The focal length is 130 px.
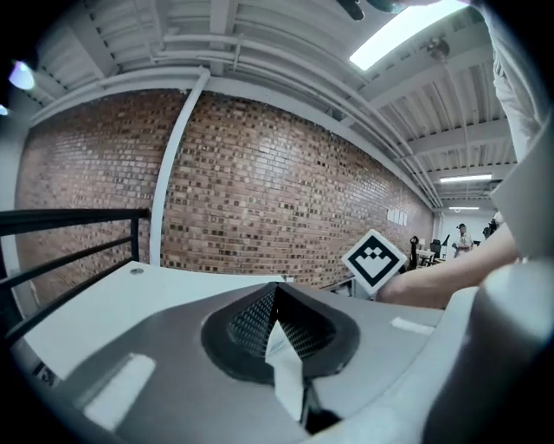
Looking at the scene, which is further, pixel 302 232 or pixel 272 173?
pixel 302 232

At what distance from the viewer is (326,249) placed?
5.273ft

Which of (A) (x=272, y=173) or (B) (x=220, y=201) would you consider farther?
(A) (x=272, y=173)

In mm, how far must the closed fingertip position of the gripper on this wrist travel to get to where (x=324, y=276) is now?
1779

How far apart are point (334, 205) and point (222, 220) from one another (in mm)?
1350

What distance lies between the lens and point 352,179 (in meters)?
1.72

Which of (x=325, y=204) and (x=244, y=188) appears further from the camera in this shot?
(x=325, y=204)

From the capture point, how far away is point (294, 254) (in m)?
1.45

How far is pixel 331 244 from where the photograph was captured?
1635 mm

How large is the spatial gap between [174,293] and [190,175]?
1069mm

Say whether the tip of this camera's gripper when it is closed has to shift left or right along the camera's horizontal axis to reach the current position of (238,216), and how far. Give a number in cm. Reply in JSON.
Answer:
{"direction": "left", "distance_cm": 38.9}

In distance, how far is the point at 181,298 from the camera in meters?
0.34

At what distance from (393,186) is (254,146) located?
2.84 m

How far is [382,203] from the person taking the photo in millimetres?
2023

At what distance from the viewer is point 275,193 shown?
1.34 meters

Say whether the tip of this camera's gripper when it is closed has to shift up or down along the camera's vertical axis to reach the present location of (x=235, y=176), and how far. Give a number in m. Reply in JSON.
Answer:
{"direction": "up", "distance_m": 0.471}

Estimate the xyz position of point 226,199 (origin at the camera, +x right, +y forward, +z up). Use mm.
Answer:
(-489, 1181, 196)

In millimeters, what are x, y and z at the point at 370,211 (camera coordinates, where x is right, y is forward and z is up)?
(1512, 1891, 140)

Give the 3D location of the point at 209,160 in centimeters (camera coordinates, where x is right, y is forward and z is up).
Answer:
(-64.8, 110.2, 56.0)

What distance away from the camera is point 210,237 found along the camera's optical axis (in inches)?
45.27

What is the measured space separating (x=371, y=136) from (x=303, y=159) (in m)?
1.71

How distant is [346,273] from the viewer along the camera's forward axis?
1.78 meters

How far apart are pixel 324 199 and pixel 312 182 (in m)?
0.25

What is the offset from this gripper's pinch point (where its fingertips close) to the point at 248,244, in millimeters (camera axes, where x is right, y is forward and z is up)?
(-300, 1167, -191)

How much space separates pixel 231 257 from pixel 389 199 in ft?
9.69
